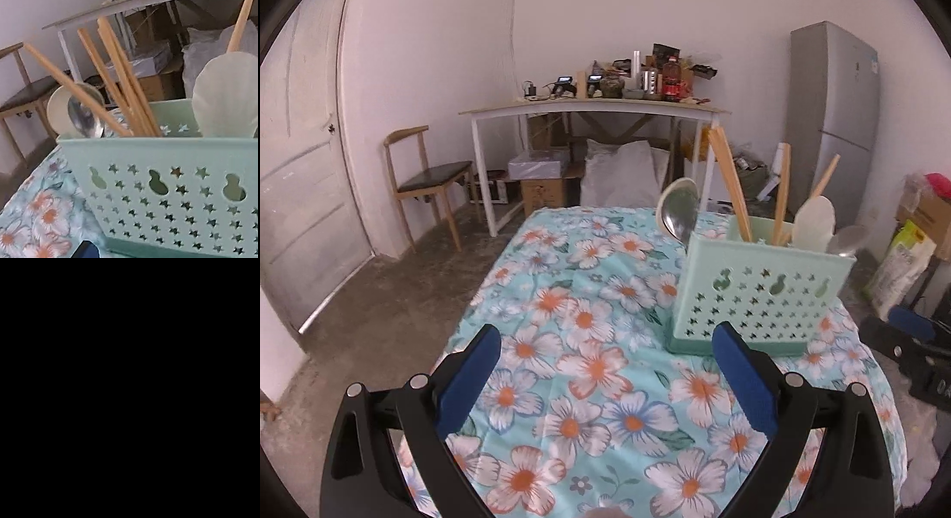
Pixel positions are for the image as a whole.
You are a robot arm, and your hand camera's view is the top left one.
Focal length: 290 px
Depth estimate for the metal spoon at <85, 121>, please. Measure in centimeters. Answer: I'd estimate 28.0cm.
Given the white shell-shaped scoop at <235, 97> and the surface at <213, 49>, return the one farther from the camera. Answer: My answer is the surface at <213, 49>.
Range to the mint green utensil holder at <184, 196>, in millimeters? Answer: Somewhere near 200mm.
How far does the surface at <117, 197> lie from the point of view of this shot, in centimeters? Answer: It's 24.0cm away.
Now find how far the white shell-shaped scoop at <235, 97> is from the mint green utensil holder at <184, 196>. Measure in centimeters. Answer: That's roughly 8.0cm.
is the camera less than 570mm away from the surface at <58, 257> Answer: Yes
